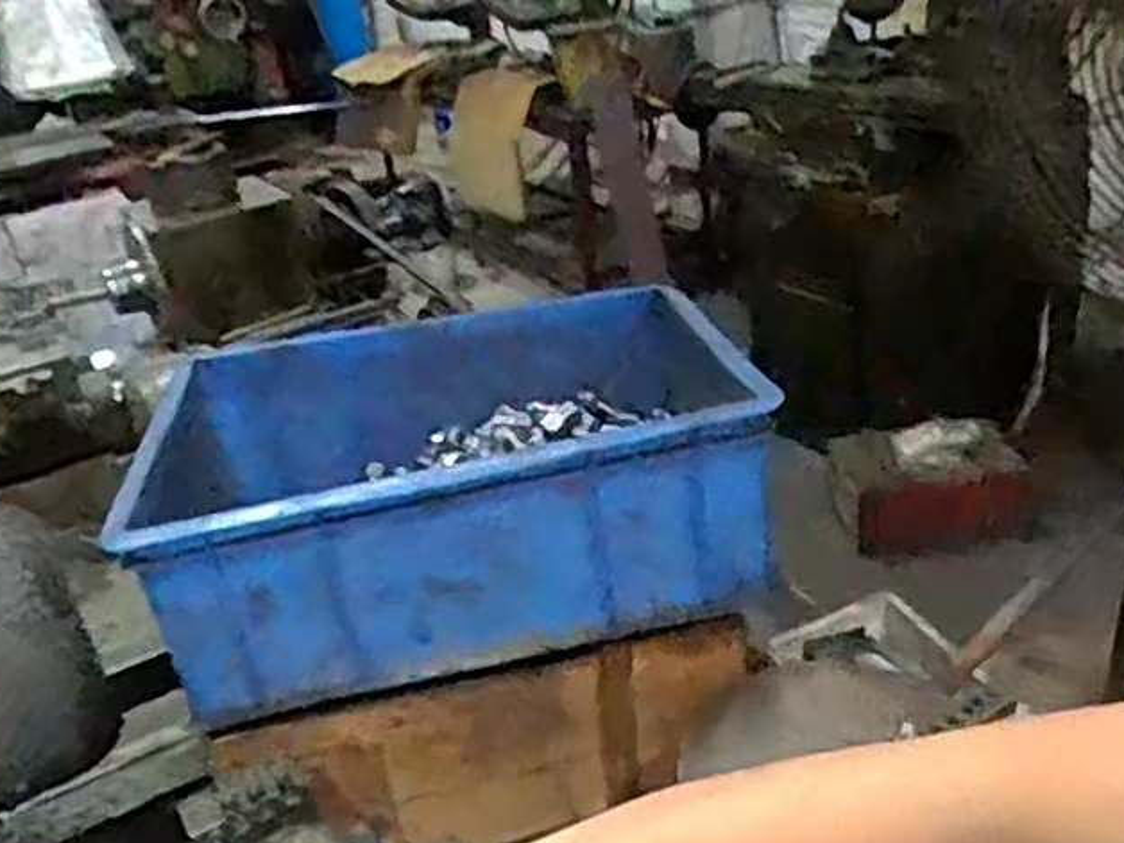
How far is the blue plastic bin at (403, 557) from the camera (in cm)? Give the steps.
Endpoints: (102, 545), (780, 391)
True size ≈ 49.6 cm
Apparent size = √((780 - 102)² + (545 - 391)²) = 695 px
Focal length ≈ 1080 px
Depth = focal length · true size / apparent size = 1080 · 49.6 / 695 = 77.1 cm
